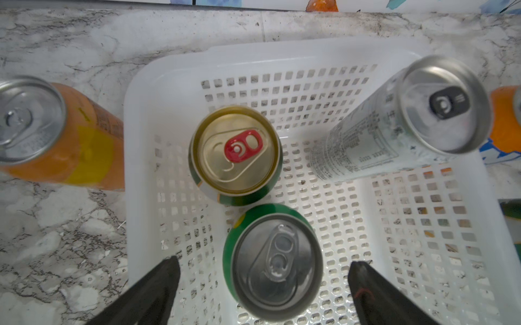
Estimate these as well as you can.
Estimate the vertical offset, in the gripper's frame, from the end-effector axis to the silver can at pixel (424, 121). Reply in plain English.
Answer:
About 6.4 centimetres up.
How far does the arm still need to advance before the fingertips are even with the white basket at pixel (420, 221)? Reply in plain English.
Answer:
7.7 centimetres ahead.
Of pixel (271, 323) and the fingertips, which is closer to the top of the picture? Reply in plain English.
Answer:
The fingertips are closer to the top edge than pixel (271, 323).
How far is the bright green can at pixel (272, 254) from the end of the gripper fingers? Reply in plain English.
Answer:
That's about 1.3 centimetres.
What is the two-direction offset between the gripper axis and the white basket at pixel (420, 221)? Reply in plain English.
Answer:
To center the white basket at pixel (420, 221) on the tool axis, the gripper moves 15.8 centimetres right and 4.2 centimetres down.
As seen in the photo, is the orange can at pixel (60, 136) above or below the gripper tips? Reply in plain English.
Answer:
In the photo, the orange can at pixel (60, 136) is above the gripper tips.
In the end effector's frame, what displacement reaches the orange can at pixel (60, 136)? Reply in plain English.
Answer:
Estimate: 12.3 centimetres left, 5.3 centimetres up and 4.4 centimetres forward.
